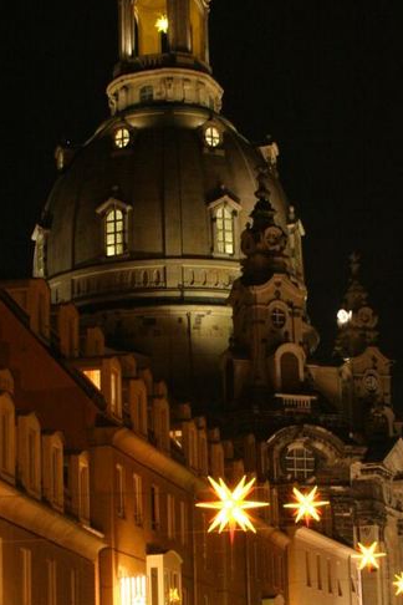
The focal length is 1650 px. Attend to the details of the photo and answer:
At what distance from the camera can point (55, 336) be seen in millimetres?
43097

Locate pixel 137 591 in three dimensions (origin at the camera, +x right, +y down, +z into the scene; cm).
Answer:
(-158, 710, 4049)

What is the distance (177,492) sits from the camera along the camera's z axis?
47.7m

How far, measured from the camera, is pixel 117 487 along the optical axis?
4053 cm

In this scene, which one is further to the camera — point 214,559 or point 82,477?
point 214,559

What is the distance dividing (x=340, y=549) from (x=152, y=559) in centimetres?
3595

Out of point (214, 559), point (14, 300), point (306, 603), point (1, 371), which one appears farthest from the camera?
point (306, 603)

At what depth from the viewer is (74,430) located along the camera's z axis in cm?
3930

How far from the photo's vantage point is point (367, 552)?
57260 millimetres

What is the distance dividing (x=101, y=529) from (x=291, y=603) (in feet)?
92.7

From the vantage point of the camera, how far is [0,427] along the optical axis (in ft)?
104

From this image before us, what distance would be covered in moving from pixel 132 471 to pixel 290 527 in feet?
77.9

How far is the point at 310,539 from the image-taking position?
229ft

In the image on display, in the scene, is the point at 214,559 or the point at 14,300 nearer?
the point at 14,300

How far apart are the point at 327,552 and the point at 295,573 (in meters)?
8.11

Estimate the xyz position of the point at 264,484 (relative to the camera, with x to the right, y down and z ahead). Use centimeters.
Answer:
(228, 661, 5979)

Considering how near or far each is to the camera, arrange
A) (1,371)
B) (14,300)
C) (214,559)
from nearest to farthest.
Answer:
(1,371), (14,300), (214,559)

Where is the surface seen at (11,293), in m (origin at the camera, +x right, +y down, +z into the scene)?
(-4.66, -0.22, 40.91)

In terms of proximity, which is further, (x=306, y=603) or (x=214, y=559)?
(x=306, y=603)

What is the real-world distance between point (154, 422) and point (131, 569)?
20.9 feet

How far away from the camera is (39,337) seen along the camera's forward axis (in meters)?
39.9

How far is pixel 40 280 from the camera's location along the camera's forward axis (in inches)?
1639

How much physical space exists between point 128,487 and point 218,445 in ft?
39.8
